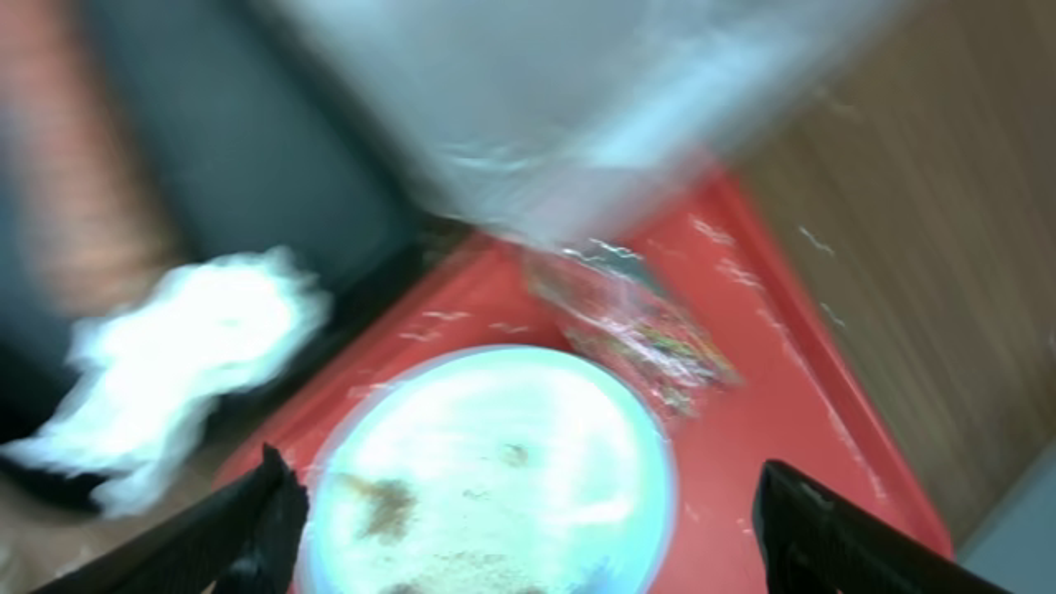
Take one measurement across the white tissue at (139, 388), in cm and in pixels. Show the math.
Physical size ≈ 12.2 cm
Opposite edges: (60, 471), (273, 249)
Size in the image = √((273 - 60)² + (471 - 249)²) = 308 px
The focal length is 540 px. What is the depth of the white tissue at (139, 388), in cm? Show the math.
Depth = focal length · physical size / size in the image = 540 · 12.2 / 308 = 21.4 cm
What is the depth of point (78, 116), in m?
0.205
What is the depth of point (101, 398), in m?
0.211
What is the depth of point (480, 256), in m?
0.251
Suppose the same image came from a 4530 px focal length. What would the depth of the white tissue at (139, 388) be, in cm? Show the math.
Depth = focal length · physical size / size in the image = 4530 · 12.2 / 308 = 179.4 cm
